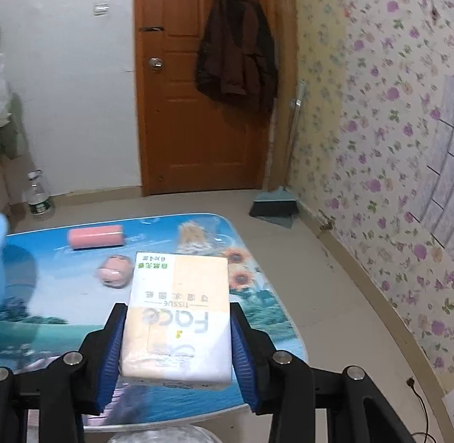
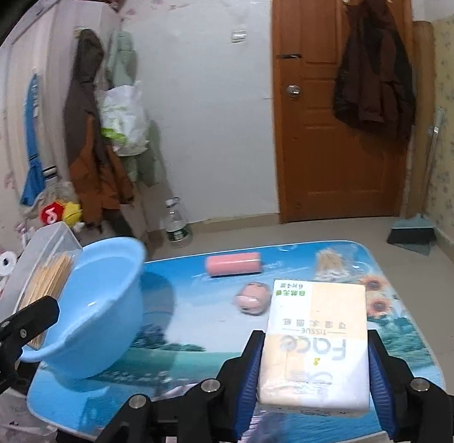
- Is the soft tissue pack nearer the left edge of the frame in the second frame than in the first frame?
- No.
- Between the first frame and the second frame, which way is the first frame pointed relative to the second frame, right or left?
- Right.
